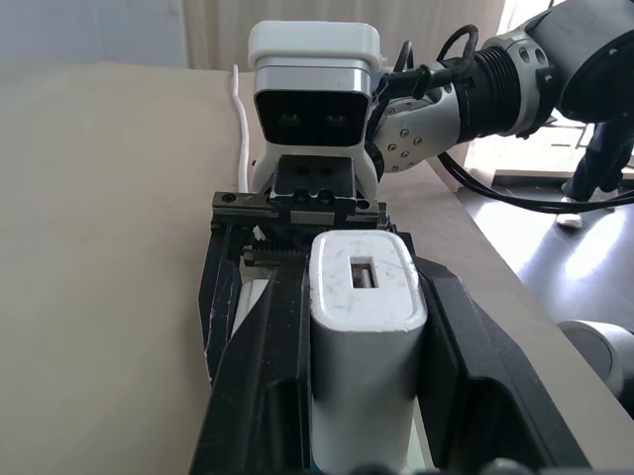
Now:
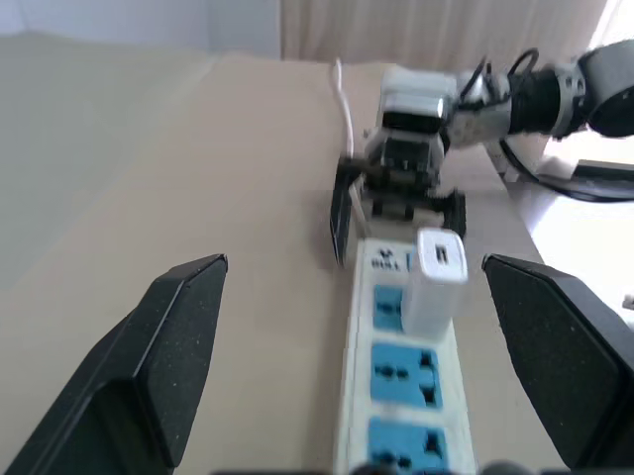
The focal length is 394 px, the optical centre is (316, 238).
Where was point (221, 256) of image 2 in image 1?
on the gripper
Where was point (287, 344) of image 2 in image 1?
out of view
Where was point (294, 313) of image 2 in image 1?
[134, 435]
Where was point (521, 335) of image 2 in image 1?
on the gripper
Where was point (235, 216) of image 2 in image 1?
[64, 265]
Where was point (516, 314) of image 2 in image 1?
on the gripper
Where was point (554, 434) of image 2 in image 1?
on the gripper
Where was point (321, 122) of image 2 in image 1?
[215, 130]
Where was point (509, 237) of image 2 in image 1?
[464, 254]
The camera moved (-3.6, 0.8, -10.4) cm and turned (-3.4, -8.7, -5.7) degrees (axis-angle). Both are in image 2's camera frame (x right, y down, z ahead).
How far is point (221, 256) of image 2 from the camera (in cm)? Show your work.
Match in image 1: it moves with the camera, so can't triangulate
Depth by eye: about 9.7 cm
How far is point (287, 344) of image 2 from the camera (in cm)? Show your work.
Match in image 1: out of view, so can't triangulate
Depth by eye: about 23.9 cm
